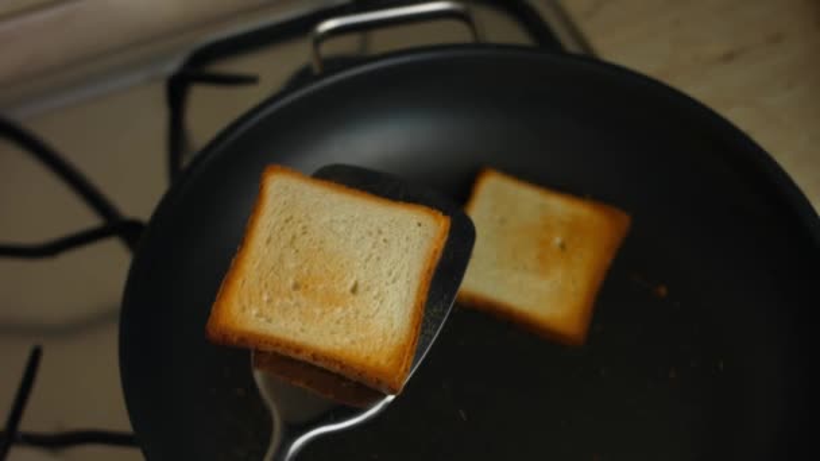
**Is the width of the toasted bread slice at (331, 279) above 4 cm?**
Yes

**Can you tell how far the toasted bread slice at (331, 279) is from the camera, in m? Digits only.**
0.588

